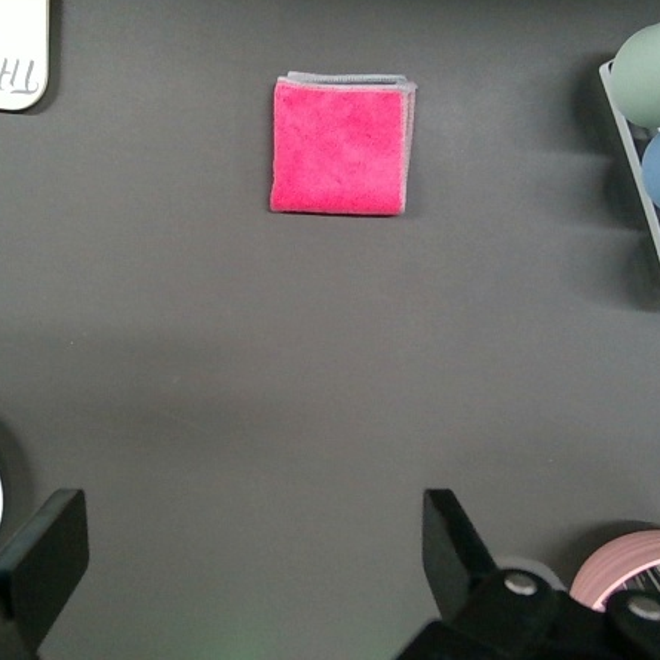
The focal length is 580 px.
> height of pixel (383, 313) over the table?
0 millimeters
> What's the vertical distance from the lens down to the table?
543 millimeters
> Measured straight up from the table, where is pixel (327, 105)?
18 millimeters
